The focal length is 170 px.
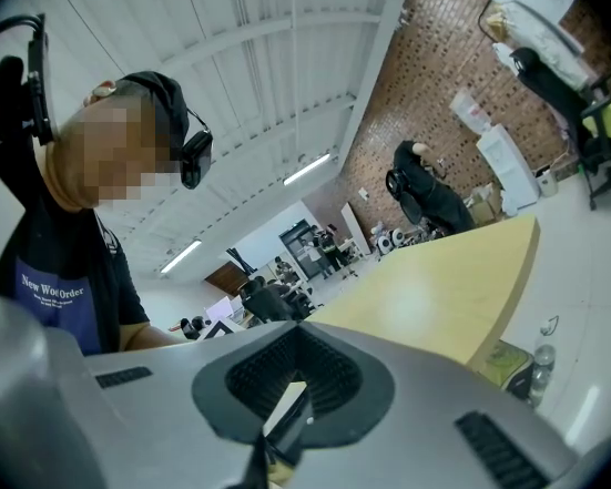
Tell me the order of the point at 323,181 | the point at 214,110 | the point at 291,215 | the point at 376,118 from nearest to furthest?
the point at 214,110, the point at 376,118, the point at 323,181, the point at 291,215

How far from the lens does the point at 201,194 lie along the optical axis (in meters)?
2.615

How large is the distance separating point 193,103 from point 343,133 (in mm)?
3428

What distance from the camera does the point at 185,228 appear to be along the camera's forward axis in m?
3.129

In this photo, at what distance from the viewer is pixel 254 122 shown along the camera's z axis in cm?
201.4

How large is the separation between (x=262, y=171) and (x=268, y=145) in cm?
65.8

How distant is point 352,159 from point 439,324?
436.2 centimetres

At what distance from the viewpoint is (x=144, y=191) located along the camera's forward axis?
168.6 centimetres

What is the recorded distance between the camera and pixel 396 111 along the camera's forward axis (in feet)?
6.538

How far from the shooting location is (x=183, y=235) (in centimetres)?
328.0

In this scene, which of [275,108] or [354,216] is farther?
[354,216]

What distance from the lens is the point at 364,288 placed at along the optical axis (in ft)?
1.911

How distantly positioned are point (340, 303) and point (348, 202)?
205.57 inches

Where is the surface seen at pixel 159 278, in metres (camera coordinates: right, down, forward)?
(-3.859, 0.944, 3.496)

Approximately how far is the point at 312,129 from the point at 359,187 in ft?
6.859

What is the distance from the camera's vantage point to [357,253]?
5567 mm

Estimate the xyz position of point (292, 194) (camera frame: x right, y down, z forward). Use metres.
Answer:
(-0.356, -1.359, 4.413)

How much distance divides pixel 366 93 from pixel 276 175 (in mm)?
2497

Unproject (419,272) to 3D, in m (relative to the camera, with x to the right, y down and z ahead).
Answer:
(0.306, 0.075, 0.400)

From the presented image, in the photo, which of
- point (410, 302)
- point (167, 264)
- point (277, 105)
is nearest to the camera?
point (410, 302)

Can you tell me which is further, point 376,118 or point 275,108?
point 376,118

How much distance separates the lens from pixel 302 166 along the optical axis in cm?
403.3

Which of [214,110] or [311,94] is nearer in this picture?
[214,110]
